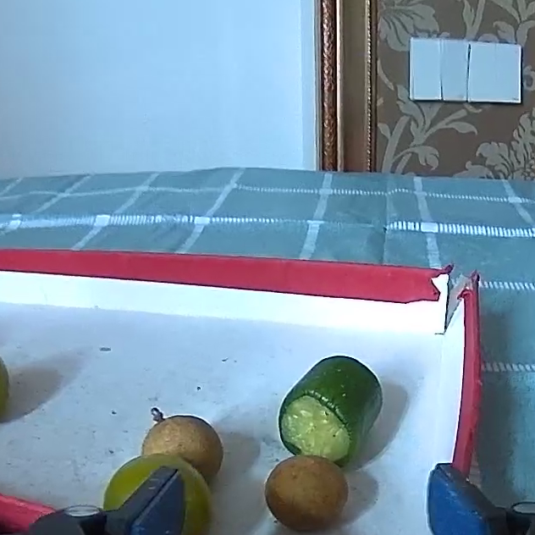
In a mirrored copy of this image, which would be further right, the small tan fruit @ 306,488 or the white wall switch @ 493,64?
the small tan fruit
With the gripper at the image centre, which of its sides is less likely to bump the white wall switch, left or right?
left
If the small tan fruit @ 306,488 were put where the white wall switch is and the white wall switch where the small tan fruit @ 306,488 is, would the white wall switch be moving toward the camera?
yes
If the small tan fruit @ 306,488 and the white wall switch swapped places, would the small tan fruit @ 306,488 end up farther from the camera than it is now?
yes
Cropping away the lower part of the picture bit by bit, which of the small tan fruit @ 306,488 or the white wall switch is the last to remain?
the white wall switch
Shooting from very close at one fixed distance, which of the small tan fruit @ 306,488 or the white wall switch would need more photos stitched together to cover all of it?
the white wall switch
